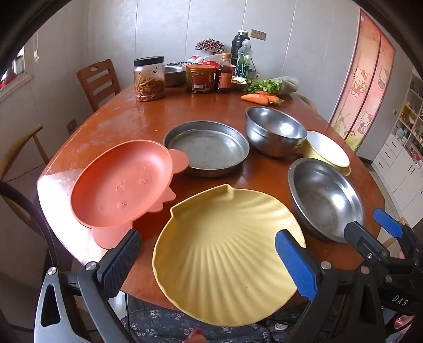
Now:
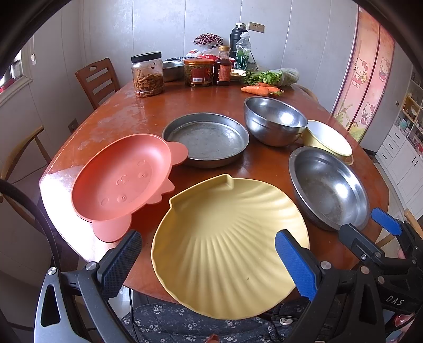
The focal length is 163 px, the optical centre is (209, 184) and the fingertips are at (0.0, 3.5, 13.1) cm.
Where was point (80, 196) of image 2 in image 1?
[79, 200]
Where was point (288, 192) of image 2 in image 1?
[286, 203]
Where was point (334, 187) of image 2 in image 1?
[331, 198]
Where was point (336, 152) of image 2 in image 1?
[333, 163]
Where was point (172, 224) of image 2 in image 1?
[173, 233]
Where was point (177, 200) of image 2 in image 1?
[178, 209]
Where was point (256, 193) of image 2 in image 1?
[255, 203]
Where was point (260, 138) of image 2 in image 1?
[260, 148]
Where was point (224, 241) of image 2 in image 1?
[224, 250]
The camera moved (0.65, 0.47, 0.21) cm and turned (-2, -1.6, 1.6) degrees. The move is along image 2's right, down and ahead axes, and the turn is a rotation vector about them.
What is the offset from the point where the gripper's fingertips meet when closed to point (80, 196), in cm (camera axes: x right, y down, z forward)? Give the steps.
Same point in image 1: (79, 200)
Lens distortion: too large to triangulate
Depth by eye ≈ 16.4 cm
Right of the camera ≈ -17.1 cm
Down from the camera ≈ 1.6 cm
Offset = (right, down, depth) - fingertips = (-17.1, 1.6, 16.4) - (0.0, 3.5, 13.1) = (-17.1, -1.9, 3.3) cm
If I closed now, would that point be between the fingertips? no
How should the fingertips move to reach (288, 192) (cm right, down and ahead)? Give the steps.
Same point in image 1: (286, 203)
Lens distortion: small
Without the rotation = (286, 203) rotated by (2, 1.6, -1.6) degrees = (292, 195)
Disparity in x = 292 - 288 = 4 px, too small to triangulate
Depth by eye ≈ 21.0 cm
Right of the camera ≈ 11.1 cm
Down from the camera ≈ 1.2 cm
Offset = (right, down, depth) - fingertips = (11.1, 1.2, 21.0) - (0.0, 3.5, 13.1) = (11.1, -2.3, 7.9) cm
If I closed now, would that point be between the fingertips? no
